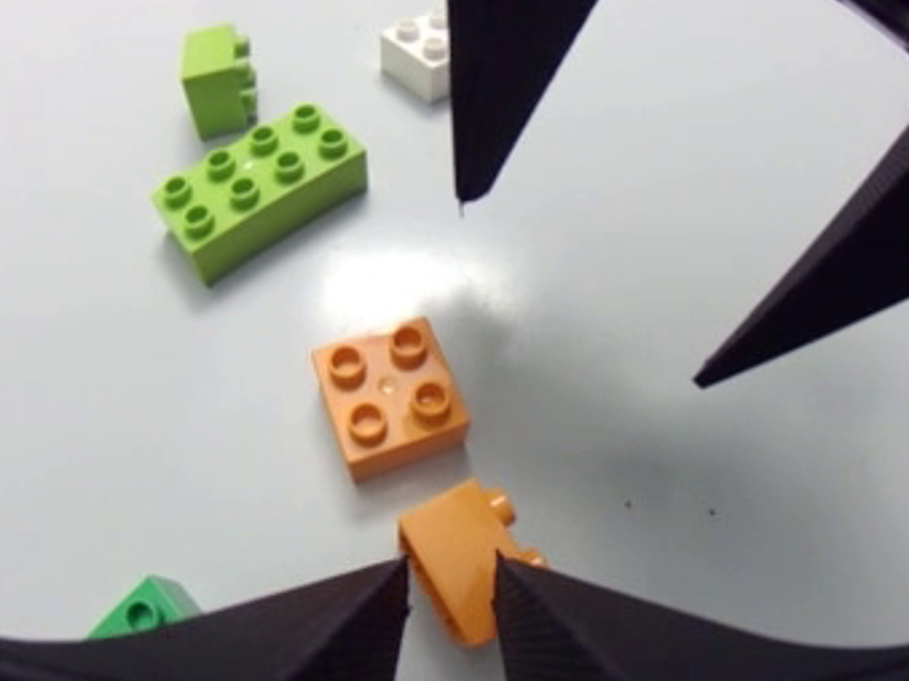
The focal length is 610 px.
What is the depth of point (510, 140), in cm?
12.9
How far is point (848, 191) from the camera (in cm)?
21.5
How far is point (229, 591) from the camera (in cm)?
14.6
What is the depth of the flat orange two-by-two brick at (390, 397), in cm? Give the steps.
Real span ≈ 3.1 cm
Opposite edges: (327, 419), (452, 377)
Span in the image = sqrt((452 - 327)^2 + (419 - 377)^2) = 132 px
Distance from the camera = focal length * real span / span in the image = 610 * 3.1 / 132 = 14.3 cm
